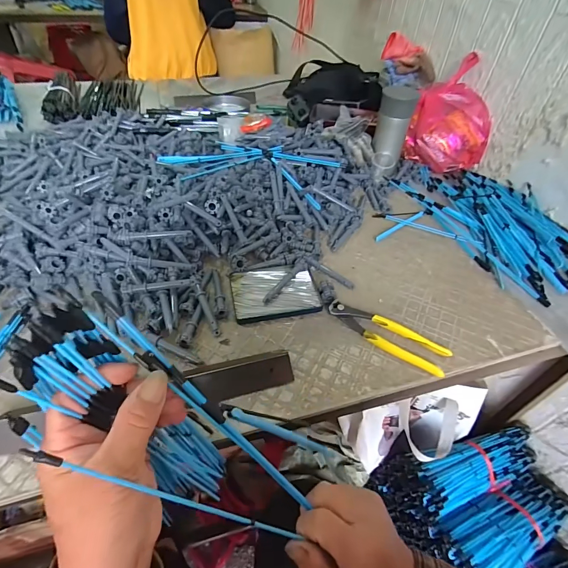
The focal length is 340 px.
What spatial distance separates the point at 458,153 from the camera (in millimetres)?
744

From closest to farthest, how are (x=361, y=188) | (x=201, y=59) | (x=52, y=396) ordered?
(x=52, y=396)
(x=361, y=188)
(x=201, y=59)

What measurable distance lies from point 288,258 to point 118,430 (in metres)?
0.386

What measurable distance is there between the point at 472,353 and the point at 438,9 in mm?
825

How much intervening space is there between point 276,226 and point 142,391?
42.1 cm

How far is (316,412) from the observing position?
15.42 inches

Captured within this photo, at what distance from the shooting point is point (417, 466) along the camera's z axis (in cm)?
67.8

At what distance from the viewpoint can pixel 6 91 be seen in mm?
918

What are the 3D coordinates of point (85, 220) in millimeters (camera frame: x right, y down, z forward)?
(-315, -101, 537)

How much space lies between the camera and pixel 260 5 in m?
2.202

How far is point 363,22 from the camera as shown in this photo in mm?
1105

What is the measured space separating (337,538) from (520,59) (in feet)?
2.763

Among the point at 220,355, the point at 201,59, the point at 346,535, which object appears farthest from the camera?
the point at 201,59

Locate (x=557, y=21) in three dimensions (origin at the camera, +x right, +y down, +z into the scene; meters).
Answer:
(0.465, -0.446, 0.574)

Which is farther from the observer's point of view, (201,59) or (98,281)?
(201,59)

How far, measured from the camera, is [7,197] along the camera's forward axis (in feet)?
2.066

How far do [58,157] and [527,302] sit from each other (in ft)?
2.923

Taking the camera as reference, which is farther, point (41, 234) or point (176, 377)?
point (41, 234)

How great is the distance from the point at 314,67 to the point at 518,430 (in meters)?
1.116

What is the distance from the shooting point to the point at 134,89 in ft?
3.491

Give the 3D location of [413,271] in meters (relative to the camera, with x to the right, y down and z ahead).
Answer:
(0.215, -0.021, 0.561)

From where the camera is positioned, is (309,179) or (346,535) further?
(309,179)

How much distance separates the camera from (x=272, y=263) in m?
0.546
